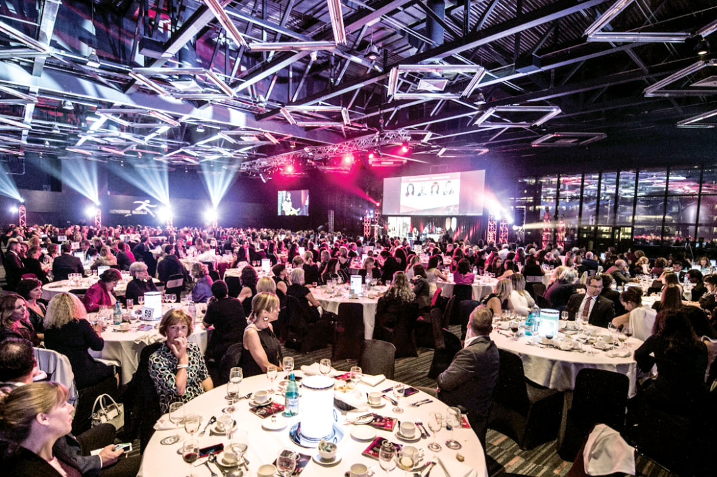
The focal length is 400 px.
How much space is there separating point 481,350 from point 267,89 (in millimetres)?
8669

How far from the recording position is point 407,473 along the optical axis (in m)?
1.97

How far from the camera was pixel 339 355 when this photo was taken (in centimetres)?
530

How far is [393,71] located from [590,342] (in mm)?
4772

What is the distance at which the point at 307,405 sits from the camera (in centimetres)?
220

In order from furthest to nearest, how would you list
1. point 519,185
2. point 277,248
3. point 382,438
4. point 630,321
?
point 519,185, point 277,248, point 630,321, point 382,438

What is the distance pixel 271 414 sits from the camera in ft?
8.39

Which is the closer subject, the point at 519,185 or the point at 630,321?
the point at 630,321

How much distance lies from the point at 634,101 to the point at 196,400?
1043 cm

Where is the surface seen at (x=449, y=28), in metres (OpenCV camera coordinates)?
(1.33, -3.09, 6.17)

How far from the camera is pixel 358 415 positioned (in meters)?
2.55

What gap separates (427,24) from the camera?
6.33 meters

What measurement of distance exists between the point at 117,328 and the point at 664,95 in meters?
10.0

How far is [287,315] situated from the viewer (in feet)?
21.9

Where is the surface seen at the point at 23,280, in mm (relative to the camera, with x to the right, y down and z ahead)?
(-3942, 496, 4512)

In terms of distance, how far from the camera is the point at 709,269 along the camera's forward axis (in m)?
10.8

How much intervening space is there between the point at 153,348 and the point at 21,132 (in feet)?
49.2

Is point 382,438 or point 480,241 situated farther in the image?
point 480,241

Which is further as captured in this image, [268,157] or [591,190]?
[268,157]

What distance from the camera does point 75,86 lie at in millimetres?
8247

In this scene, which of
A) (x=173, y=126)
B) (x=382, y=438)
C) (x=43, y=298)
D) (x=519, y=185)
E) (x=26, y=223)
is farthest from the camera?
(x=26, y=223)

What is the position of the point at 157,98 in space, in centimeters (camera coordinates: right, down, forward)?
(-478, -329, 949)

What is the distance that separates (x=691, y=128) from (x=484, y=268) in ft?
23.9
